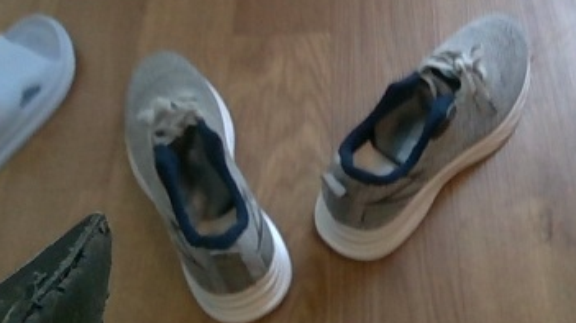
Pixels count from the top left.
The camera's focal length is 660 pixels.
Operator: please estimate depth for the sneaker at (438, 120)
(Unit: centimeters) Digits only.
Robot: 50.0
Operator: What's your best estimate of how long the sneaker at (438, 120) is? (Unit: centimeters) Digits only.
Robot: 26.0
